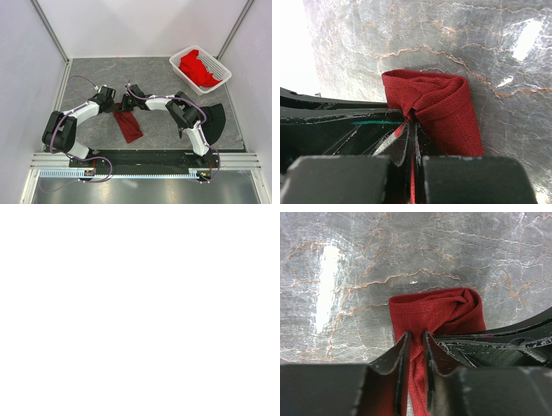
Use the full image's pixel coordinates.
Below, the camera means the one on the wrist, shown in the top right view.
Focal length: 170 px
Question: Relative to my gripper, is the napkin located at 445,110 on the left or the right? Return JSON.
Answer: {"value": "right"}

Question: Please report the distance between the lens and the napkin located at 445,110. (in mm) Return JSON.
Answer: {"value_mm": 103}

